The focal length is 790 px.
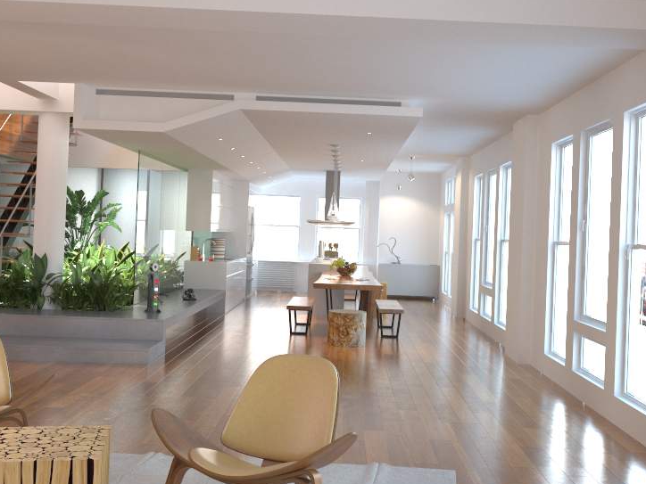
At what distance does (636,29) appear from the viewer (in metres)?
4.60

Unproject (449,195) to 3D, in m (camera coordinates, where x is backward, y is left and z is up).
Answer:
(-16.16, -2.60, 0.96)

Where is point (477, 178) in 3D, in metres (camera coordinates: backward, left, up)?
(-12.58, -2.49, 1.02)

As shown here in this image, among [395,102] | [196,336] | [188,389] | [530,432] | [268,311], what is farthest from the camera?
[268,311]

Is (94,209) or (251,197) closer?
(94,209)

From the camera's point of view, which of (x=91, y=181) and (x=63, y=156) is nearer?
(x=63, y=156)

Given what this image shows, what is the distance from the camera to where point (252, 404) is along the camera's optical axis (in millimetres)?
3822

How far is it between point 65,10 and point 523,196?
531 cm

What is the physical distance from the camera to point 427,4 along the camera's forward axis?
462 cm

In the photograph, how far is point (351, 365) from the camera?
8.05 m

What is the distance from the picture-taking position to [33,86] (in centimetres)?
825

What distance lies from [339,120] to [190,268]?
5.23m

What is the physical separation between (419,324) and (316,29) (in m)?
7.57

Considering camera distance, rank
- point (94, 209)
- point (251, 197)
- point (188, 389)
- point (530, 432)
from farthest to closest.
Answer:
point (251, 197) > point (94, 209) > point (188, 389) > point (530, 432)

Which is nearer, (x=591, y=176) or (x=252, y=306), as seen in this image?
(x=591, y=176)

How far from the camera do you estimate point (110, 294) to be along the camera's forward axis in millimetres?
9364

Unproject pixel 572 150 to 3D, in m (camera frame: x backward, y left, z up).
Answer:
(-7.53, -2.41, 0.89)

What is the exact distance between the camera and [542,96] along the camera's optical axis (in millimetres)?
7348

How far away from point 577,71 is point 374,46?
1.73 m

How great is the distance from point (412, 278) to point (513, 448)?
38.4 ft

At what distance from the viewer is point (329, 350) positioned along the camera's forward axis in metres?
9.03

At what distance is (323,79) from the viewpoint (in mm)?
7040

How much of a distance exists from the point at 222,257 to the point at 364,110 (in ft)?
23.7
